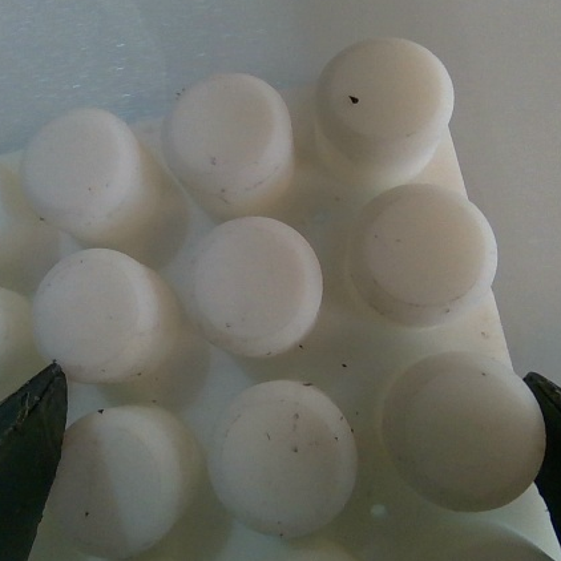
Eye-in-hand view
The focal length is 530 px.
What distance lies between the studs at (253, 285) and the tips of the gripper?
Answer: Estimated at 23 millimetres.
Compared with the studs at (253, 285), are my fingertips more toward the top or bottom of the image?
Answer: The fingertips are closer to the bottom edge than the studs at (253, 285).
